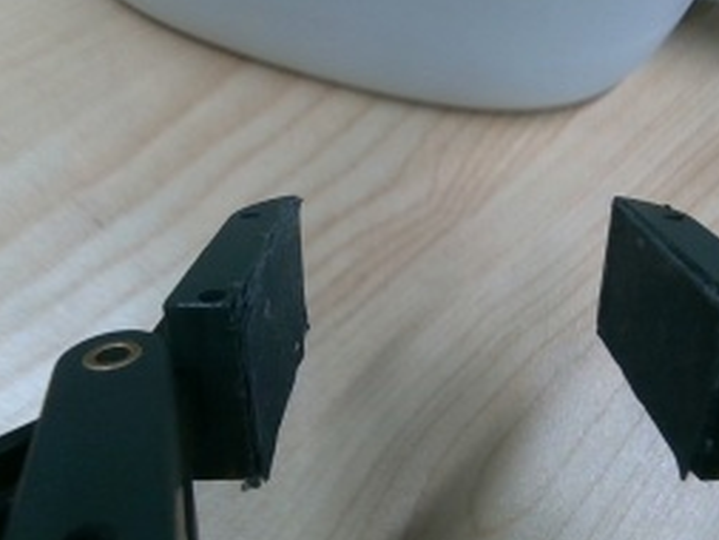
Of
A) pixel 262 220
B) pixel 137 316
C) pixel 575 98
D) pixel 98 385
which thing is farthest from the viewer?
pixel 575 98

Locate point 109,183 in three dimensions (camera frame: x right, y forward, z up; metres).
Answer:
(-0.057, 0.148, 0.020)

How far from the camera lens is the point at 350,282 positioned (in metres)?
0.14

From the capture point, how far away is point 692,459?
7.8 cm

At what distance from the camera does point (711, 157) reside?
0.494ft

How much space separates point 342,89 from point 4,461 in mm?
117

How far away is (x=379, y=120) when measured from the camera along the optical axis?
0.512 feet

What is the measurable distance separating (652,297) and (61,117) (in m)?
0.14

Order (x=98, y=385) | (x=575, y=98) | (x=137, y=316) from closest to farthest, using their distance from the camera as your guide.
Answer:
(x=98, y=385) < (x=137, y=316) < (x=575, y=98)

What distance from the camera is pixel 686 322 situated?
7.9 centimetres

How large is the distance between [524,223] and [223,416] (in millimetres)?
88

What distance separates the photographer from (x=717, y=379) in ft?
0.24

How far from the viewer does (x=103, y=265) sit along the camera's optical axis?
138 mm

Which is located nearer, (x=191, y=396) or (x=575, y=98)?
(x=191, y=396)

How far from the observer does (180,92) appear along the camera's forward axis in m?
0.16

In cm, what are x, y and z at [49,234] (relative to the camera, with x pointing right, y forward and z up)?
(-6.8, 14.2, 0.8)

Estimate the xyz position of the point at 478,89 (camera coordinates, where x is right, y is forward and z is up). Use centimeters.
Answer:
(2.9, 14.8, 4.4)

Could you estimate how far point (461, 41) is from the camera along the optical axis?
0.14 metres

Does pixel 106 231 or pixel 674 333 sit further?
pixel 106 231

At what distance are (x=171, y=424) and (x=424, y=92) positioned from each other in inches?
4.44

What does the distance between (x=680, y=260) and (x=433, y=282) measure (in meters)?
0.06

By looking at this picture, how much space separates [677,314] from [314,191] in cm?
8.8

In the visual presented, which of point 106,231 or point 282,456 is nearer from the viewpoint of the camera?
point 282,456
